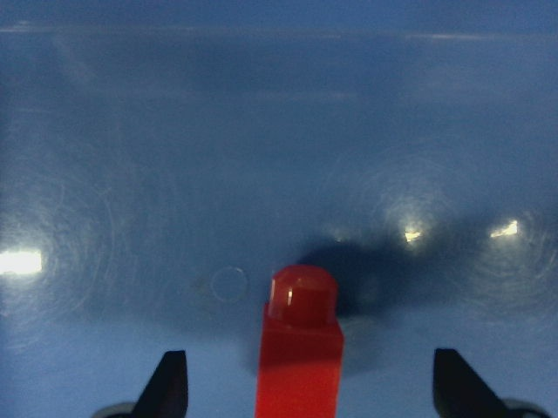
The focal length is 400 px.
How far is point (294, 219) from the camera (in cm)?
17.4
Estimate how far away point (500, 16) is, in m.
0.163
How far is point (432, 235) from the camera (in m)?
0.176
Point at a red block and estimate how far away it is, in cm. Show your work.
Pixel: (301, 352)
Edges: (262, 340), (342, 346)
Size in the image = sqrt((342 - 262)**2 + (346 - 340)**2) = 80 px
Physical size ~ 3.0 cm
Distance from the camera = focal length * physical size / size in the image = 400 * 3.0 / 80 = 15.0 cm
